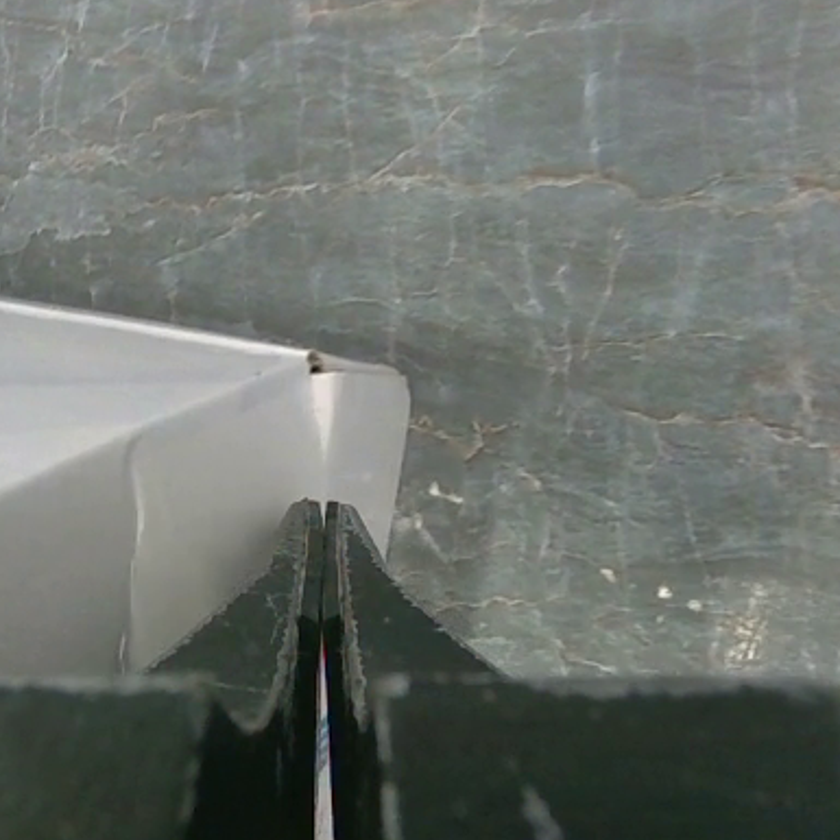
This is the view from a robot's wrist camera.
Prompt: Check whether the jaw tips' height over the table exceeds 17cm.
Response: no

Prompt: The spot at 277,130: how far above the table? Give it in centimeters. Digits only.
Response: 0.0

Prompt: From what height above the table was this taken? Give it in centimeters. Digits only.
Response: 21.8

